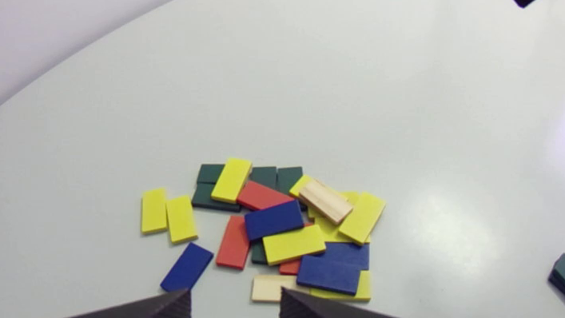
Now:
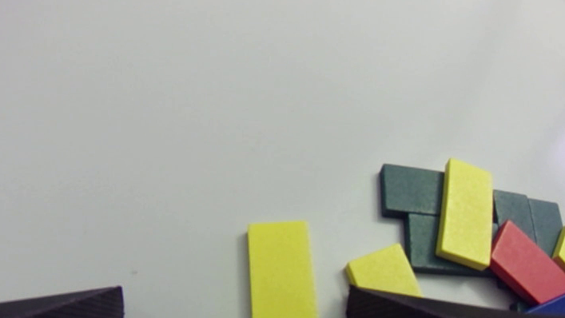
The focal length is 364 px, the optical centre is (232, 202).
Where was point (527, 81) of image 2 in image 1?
[324, 101]
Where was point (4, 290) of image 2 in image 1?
[50, 231]
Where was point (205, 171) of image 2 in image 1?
[133, 176]
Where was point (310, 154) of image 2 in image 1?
[175, 164]
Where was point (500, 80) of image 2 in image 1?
[299, 106]
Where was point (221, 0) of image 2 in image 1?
[152, 91]
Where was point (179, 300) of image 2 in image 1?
[118, 222]
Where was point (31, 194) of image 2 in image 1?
[63, 193]
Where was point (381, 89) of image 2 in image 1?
[217, 129]
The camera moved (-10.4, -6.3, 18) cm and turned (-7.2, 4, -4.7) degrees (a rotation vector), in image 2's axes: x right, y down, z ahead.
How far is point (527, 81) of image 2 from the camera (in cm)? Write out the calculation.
Match in image 1: (324, 101)
Lens distortion: too large to triangulate
Depth ≈ 15.9 cm
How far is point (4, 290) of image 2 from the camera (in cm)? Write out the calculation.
Match in image 1: (50, 231)
Lens distortion: too large to triangulate
Depth ≈ 12.7 cm
